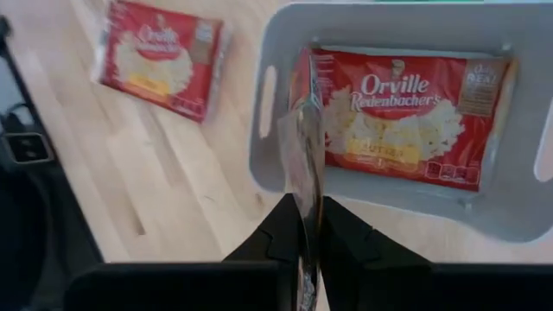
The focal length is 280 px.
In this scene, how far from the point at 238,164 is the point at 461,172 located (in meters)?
0.211

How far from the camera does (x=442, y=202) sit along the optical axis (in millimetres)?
226

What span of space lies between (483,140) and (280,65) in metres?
0.169

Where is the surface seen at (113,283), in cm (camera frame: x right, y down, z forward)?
(-2.1, 1.6, 3.5)

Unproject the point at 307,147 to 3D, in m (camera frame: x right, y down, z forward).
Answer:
(0.009, -0.003, 0.083)

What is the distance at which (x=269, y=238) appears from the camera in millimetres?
68

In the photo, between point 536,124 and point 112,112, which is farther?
point 112,112

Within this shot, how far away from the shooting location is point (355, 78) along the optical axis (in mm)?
235

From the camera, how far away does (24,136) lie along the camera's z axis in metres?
0.375

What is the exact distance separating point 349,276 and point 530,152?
20.4 centimetres

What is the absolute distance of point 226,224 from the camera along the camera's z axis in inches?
12.66

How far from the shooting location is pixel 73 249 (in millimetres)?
412

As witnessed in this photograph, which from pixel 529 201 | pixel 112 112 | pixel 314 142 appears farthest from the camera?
pixel 112 112

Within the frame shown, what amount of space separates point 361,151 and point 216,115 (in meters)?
0.163

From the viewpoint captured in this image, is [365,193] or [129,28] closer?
[365,193]

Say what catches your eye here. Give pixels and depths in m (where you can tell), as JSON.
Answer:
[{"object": "grey bin", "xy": [269, 103]}, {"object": "red popcorn packet", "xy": [304, 164], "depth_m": 0.083}]

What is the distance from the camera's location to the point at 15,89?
1.381 feet

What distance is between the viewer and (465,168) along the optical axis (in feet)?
0.729
